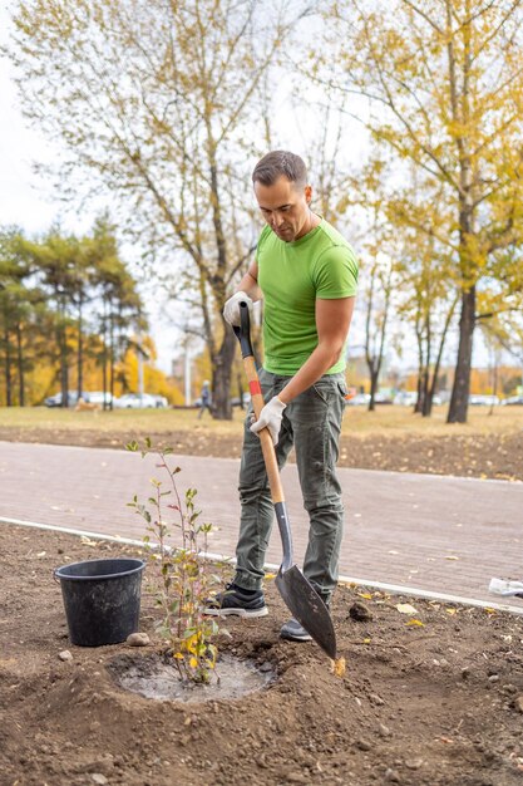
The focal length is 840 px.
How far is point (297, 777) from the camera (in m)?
2.576
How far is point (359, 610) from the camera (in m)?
4.180
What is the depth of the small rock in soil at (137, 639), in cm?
361.9
